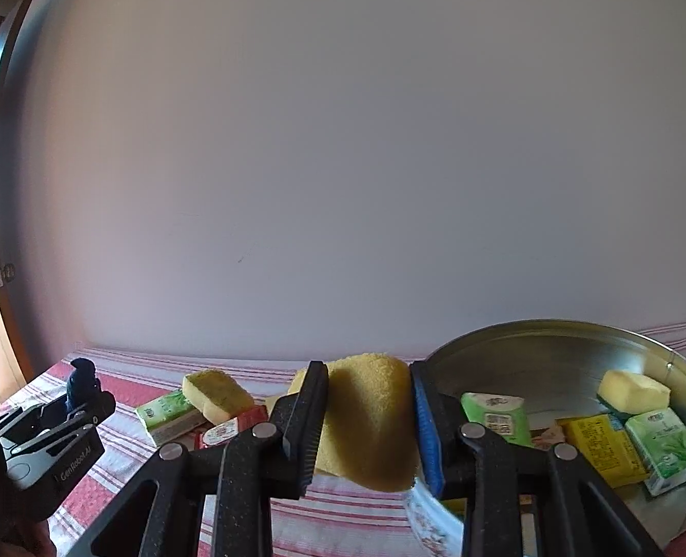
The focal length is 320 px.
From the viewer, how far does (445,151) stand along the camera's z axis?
1.077 ft

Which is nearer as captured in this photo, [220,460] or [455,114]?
[220,460]

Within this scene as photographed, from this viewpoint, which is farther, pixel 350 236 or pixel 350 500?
pixel 350 236

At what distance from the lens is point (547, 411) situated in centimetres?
23.9

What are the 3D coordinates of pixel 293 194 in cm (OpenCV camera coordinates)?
(-6.1, -10.1, 37.1)

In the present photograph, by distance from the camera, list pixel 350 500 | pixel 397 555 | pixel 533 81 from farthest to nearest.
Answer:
pixel 533 81, pixel 350 500, pixel 397 555

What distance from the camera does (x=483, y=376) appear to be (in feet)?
0.927

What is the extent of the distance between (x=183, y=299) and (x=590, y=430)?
512 millimetres

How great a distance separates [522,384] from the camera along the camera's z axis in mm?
274

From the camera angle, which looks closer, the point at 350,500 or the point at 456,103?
the point at 350,500

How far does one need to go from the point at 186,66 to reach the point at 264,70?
13.3 cm

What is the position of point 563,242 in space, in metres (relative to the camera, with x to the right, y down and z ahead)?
(0.278, -0.048, 0.331)

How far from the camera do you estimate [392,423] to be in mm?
95

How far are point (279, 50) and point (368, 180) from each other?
208 mm

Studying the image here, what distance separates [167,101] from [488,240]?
1.582 feet

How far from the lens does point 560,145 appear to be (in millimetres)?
297

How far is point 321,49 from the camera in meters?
0.311

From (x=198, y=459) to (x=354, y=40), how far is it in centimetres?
40.9

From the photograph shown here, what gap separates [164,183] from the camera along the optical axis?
394mm

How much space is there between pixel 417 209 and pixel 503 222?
106mm

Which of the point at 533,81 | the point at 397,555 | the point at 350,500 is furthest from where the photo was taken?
the point at 533,81

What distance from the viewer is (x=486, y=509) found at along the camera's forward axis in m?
0.046

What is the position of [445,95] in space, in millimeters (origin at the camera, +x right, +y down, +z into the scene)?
(114, -212, 308)
